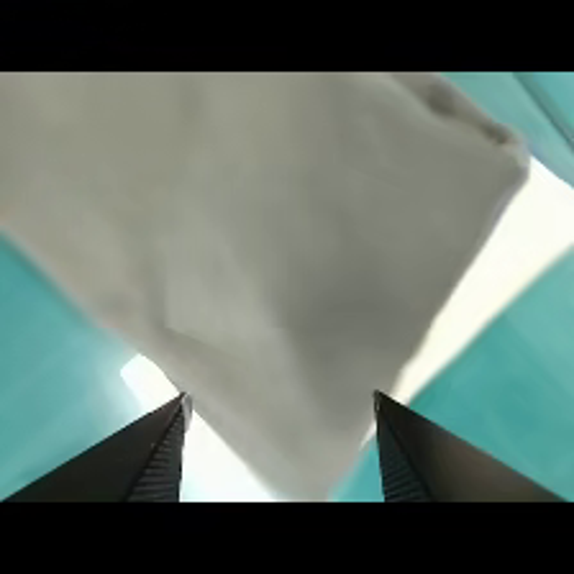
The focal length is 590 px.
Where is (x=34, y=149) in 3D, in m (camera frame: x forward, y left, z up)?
(0.351, 0.128, 0.101)

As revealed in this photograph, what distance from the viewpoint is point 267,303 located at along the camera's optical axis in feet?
1.106

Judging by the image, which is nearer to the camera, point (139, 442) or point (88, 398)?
point (139, 442)

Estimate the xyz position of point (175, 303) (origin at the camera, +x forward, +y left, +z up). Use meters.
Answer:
(0.352, 0.044, 0.009)

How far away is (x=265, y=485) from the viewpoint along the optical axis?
0.352 meters

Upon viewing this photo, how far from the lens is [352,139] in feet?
1.047

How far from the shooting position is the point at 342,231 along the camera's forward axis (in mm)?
325

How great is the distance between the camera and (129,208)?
34.8cm

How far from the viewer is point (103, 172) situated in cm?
34.6

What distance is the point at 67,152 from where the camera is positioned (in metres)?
0.348

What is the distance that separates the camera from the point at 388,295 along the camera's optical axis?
1.076ft

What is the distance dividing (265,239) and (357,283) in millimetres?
57

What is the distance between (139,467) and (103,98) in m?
0.275

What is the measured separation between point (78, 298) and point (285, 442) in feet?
0.508

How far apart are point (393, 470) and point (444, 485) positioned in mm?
33

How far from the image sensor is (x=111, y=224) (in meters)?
0.351

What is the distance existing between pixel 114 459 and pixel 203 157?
0.799 ft

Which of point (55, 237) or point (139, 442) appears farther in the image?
point (55, 237)

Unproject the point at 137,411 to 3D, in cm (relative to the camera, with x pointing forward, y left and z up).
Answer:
(36.6, 7.0, -5.8)

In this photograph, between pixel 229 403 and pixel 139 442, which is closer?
pixel 139 442

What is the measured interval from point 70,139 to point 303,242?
0.151 m
